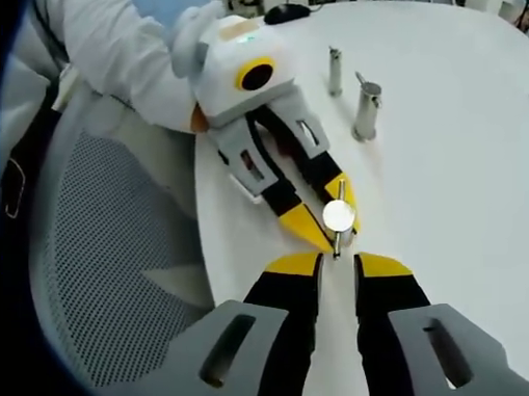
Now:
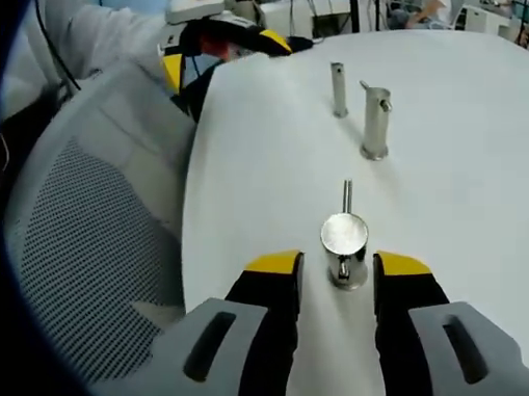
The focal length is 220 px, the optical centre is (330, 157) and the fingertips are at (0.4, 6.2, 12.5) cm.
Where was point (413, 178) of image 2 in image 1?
[396, 162]
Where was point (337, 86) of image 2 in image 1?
[334, 70]
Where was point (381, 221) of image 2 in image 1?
[367, 200]
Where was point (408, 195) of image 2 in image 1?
[391, 178]
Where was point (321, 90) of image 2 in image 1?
[318, 68]
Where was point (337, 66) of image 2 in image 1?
[335, 53]
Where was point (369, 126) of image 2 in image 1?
[361, 111]
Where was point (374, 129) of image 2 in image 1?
[365, 115]
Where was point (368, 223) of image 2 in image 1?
[356, 206]
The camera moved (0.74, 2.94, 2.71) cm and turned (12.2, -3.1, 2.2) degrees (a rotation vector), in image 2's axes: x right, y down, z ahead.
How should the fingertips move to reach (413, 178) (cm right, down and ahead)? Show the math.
Same point in image 1: (396, 162)
Lens distortion: small
Corrected for the turn = (396, 162) rotated by (-12.2, 3.1, -2.2) degrees = (412, 207)
Parallax in y = 207 − 178 = 29 px
Pixels from centre = 207 − 157 = 50 px
Depth = (focal length × move down − pixels from centre × move ahead) / parallax = (220 × 2.94 − 50 × 2.71) / 29 = (646.8 − 135.5) / 29 = 511.3 / 29 = 17.6 cm
Right of the camera ≈ 7.0 cm
Down from the camera ≈ 1.7 cm
From the fingertips = (right, down, depth) − fingertips = (7.0, 1.7, 17.6) − (0.4, 6.2, 12.5) = (6.6, -4.5, 5.1) cm
Between the fingers? no
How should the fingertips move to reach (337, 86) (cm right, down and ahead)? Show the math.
Same point in image 1: (334, 70)
Lens distortion: small
Corrected for the turn = (334, 70) rotated by (-12.2, 3.1, -2.2) degrees = (343, 120)
Parallax in y = 120 − 86 = 34 px
Pixels from centre = 120 − 157 = -37 px
Depth = (focal length × move down − pixels from centre × move ahead) / parallax = (220 × 2.94 − (-37) × 2.71) / 34 = (646.8 − (-100.27)) / 34 = 747.07 / 34 = 22.0 cm
Right of the camera ≈ 0.7 cm
Down from the camera ≈ -7.4 cm
From the fingertips = (right, down, depth) − fingertips = (0.7, -7.4, 22.0) − (0.4, 6.2, 12.5) = (0.3, -13.6, 9.5) cm
Between the fingers? no
